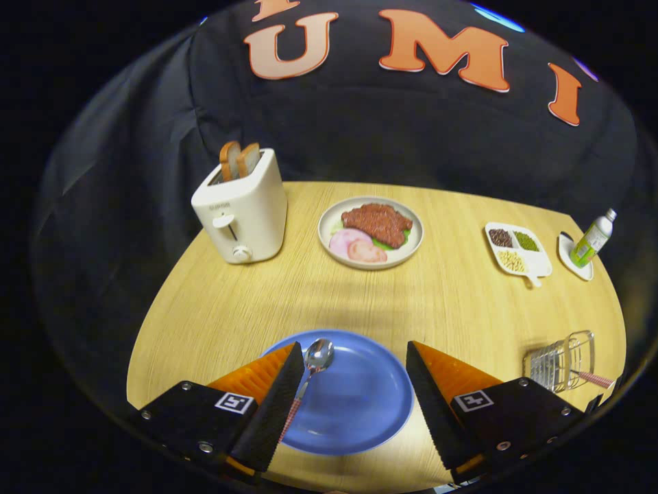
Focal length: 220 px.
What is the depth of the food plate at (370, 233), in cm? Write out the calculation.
Physical size ≈ 20.7 cm
Edges: (318, 232), (423, 232)
Size in the image = 423 − 318 = 105 px
Depth = focal length × physical size / size in the image = 220 × 20.7 / 105 = 43.4 cm
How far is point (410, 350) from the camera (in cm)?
13.6
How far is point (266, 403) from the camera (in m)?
0.070
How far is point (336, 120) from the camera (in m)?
0.535
